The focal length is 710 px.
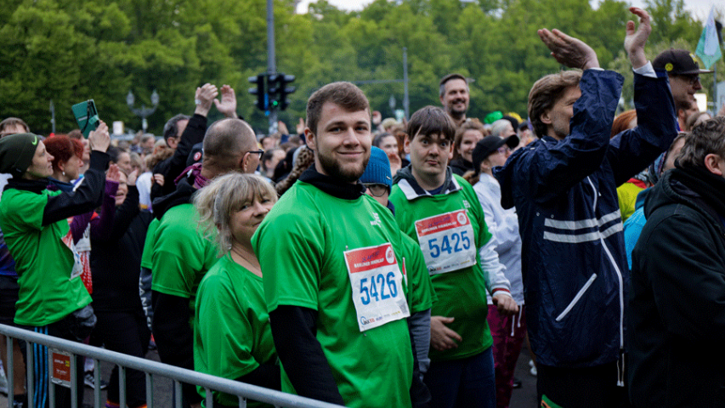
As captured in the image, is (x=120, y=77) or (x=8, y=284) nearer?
(x=8, y=284)

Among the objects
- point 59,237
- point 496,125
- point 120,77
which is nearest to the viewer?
point 59,237

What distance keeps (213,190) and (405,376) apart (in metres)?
1.35

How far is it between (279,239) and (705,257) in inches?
62.2

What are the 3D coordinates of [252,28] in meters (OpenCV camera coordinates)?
(-7.01, -11.13, 45.16)

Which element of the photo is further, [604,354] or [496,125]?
[496,125]

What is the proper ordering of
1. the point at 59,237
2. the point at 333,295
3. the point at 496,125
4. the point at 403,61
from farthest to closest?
the point at 403,61 > the point at 496,125 > the point at 59,237 > the point at 333,295

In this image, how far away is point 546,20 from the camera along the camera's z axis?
53125 mm

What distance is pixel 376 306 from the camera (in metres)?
2.46

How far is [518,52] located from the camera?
5353 centimetres

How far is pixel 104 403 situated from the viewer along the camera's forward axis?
6.32 meters

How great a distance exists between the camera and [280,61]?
4859cm

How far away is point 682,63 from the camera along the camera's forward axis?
4766mm

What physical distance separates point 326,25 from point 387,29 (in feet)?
22.1

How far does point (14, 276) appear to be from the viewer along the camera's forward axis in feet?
17.8

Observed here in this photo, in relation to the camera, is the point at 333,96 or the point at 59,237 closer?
the point at 333,96

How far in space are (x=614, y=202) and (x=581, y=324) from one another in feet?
1.95

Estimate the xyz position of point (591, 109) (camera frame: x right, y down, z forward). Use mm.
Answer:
(955, -394, 2963)

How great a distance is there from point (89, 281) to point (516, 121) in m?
7.81

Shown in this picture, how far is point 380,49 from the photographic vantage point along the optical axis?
59.8 metres

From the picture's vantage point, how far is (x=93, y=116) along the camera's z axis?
5.08m

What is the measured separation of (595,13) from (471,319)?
52.3 metres

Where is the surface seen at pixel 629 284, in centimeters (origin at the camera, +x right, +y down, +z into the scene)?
(119, 36, 317)
